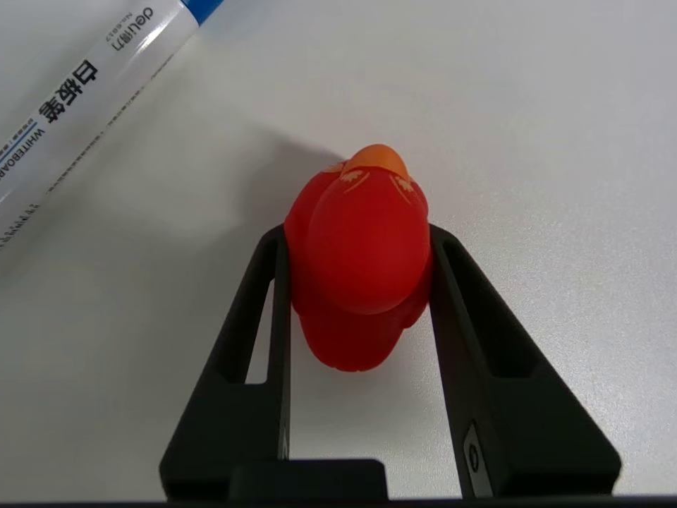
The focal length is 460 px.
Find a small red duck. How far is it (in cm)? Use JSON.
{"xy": [359, 261], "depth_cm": 9.3}
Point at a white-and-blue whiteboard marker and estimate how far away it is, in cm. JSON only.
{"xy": [45, 134], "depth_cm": 11.7}
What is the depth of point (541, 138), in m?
0.14
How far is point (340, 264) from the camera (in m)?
0.09
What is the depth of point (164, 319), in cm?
13.3
